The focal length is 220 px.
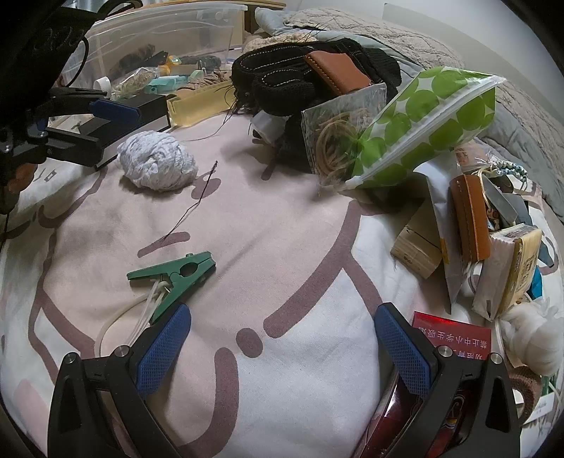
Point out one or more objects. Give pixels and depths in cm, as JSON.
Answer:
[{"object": "green clip", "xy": [173, 275], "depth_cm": 10.0}]

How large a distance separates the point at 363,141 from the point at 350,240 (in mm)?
80

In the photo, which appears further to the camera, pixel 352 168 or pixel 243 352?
pixel 352 168

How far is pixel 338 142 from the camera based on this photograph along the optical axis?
0.439 ft

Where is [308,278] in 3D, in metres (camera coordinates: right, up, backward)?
(0.012, -0.018, -0.108)

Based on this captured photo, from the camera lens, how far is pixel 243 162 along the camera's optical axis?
0.166 meters

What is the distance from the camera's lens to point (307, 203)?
142 mm

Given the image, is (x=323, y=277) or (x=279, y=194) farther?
(x=279, y=194)

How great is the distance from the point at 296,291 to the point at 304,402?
53 millimetres

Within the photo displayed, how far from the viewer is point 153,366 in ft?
0.202

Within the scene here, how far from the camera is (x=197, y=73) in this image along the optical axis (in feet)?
1.009

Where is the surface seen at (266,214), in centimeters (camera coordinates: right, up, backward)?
(-1.1, 1.8, -13.3)

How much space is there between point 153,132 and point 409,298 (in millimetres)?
210

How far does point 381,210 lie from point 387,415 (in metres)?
0.130

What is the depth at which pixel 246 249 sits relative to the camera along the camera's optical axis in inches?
4.60

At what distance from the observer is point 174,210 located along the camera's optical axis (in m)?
0.130

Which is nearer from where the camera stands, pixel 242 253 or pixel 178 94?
pixel 242 253

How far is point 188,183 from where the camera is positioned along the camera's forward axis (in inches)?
5.78
